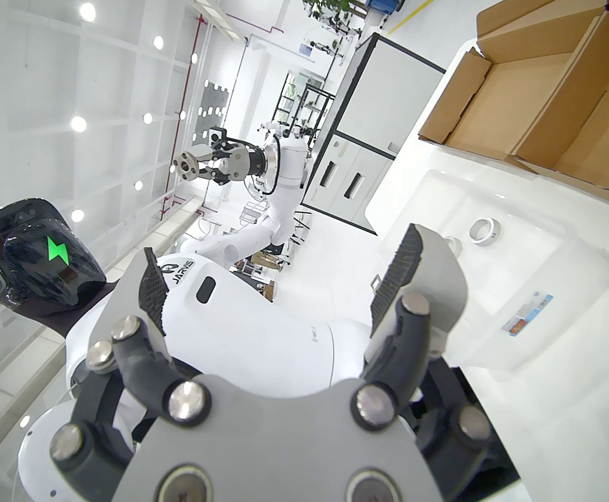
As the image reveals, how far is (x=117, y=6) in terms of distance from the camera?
292.7 cm

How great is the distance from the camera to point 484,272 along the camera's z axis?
1.348 ft

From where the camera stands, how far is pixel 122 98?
147.79 inches

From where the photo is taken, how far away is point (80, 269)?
43.0 centimetres

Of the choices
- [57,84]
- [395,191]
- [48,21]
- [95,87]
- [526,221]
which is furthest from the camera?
[95,87]

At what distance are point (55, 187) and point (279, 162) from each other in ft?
15.084

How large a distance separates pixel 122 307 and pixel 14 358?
18.779 ft

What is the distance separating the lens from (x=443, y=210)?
0.550 m

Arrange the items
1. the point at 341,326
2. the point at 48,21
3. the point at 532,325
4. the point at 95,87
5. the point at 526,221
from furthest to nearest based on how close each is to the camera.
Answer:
the point at 95,87 > the point at 48,21 > the point at 341,326 > the point at 526,221 > the point at 532,325

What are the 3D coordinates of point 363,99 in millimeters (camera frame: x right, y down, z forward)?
(226, -594, 948)

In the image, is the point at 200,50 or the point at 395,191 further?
the point at 200,50

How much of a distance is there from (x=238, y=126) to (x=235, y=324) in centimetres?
664.0

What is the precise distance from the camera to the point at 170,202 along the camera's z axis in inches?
247.83

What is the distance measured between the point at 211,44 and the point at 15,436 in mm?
8065

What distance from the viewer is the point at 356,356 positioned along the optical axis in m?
0.475

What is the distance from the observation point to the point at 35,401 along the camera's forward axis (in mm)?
3279

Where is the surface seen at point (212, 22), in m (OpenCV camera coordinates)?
(-2.067, -5.125, 4.935)

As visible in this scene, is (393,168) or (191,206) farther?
(191,206)

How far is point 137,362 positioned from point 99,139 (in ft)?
17.281

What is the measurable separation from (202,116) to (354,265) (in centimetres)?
554.2

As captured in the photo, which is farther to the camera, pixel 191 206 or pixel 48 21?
pixel 191 206

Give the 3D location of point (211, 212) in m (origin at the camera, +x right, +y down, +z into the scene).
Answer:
(-2.527, -0.984, 6.312)

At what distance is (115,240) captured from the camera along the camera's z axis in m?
5.070
